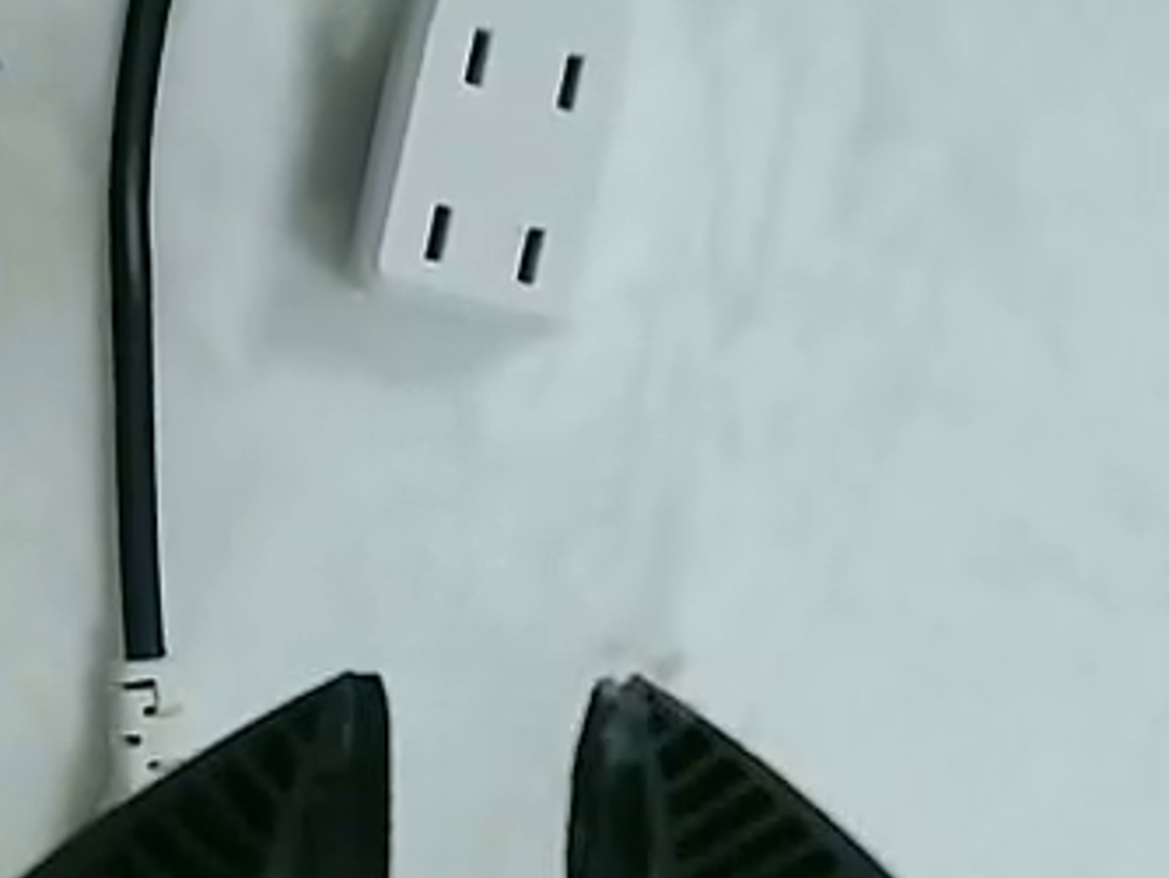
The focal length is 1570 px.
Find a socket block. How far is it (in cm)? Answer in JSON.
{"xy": [484, 110], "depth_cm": 19.2}
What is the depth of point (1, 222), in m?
0.21
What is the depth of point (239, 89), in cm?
20.8
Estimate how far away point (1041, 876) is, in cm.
24.0
